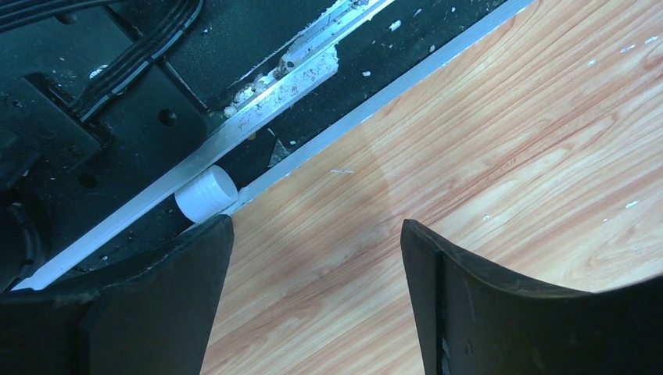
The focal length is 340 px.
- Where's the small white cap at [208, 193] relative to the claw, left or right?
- That's left.
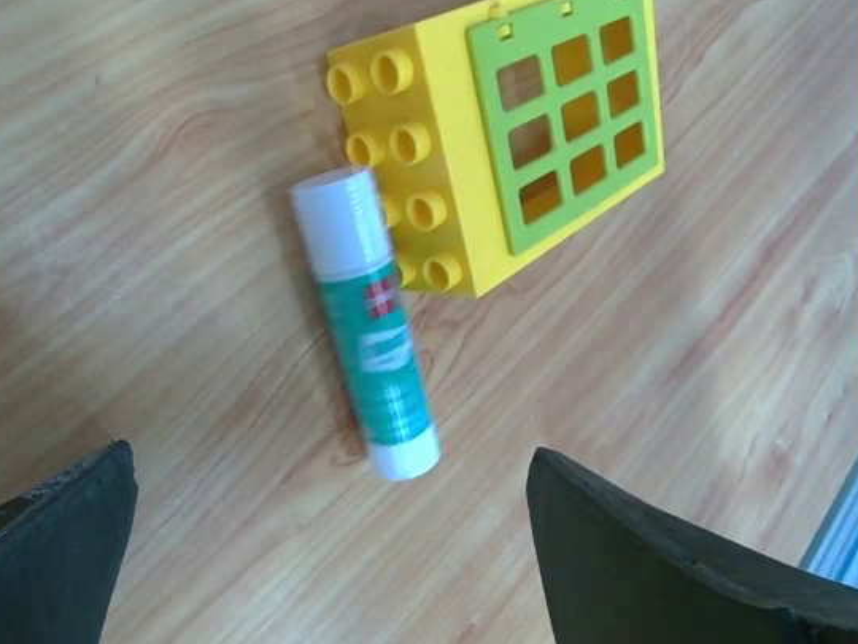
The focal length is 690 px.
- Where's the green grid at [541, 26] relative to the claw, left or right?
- That's right.
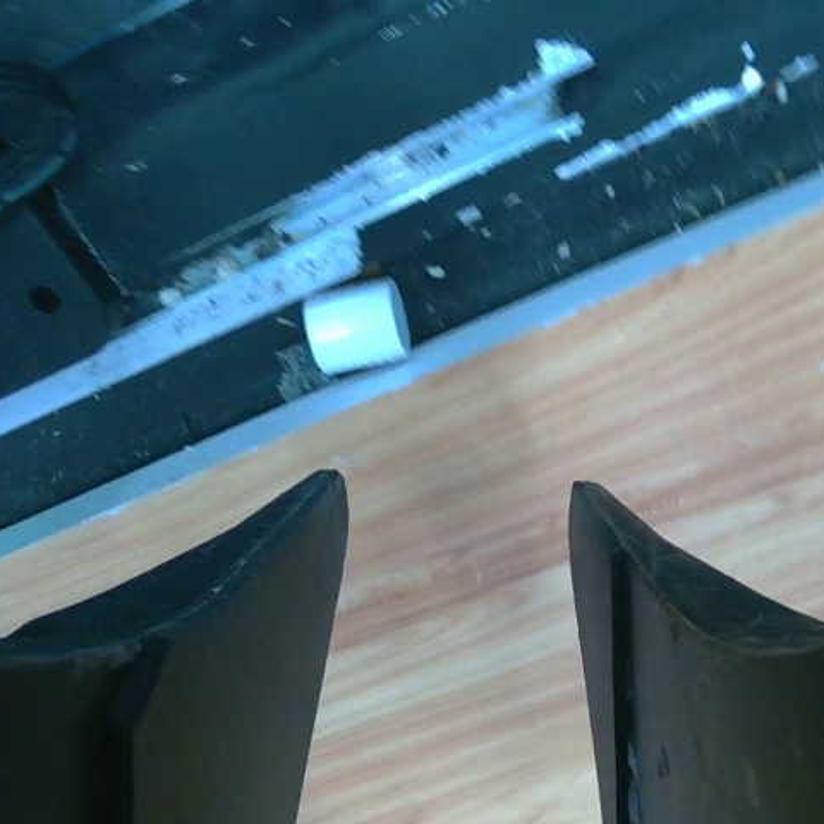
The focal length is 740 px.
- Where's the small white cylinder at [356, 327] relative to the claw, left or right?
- That's left.
